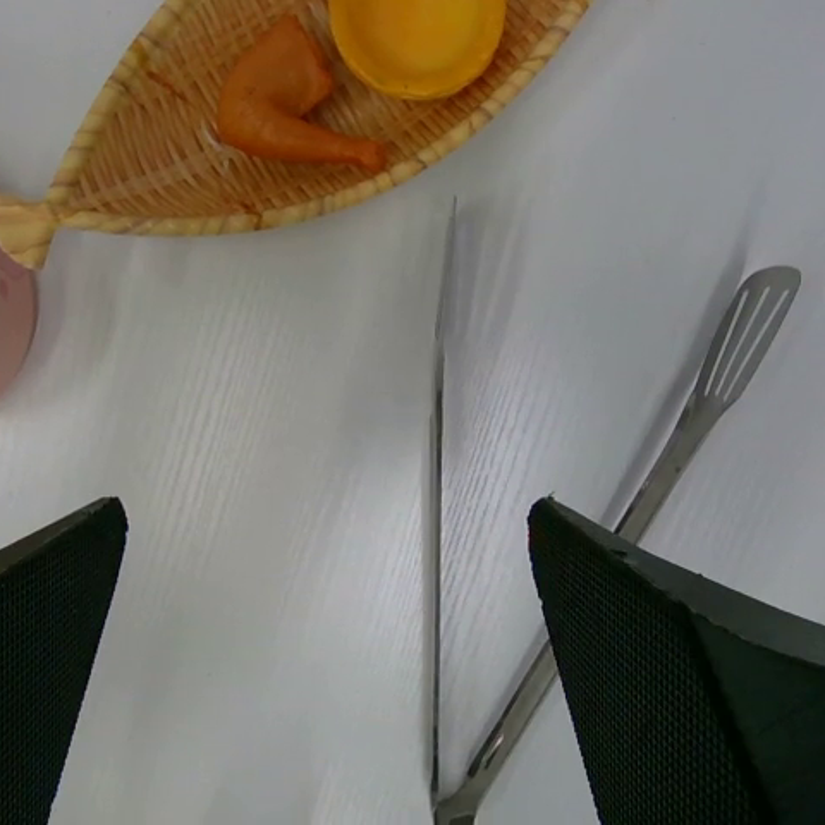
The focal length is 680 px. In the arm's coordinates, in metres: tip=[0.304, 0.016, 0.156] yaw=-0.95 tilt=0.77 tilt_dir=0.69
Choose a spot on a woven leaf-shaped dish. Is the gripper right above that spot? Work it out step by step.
Woven leaf-shaped dish: pixel (145, 167)
Going straight down, the gripper lands at: (348, 428)
Gap right in the image: about -0.078 m
Gap up in the image: about 0.105 m
Image right, in the arm's axes = (cos(yaw), sin(yaw)) = (cos(-0.95), sin(-0.95)) = (0.582, -0.813)
Image up, in the arm's axes = (-sin(yaw), cos(yaw)) = (0.813, 0.582)
Move = gap right * image right + gap up * image up = -0.078 * (0.582, -0.813) + 0.105 * (0.813, 0.582) = (0.040, 0.125) m
Target = tip + move = (0.304, 0.016) + (0.040, 0.125) = (0.344, 0.141) m
Length of the move = sqrt(0.040^2 + 0.125^2) = 0.131 m
Lined up (within 0.02 m)? 0.131 >= 0.02, so no
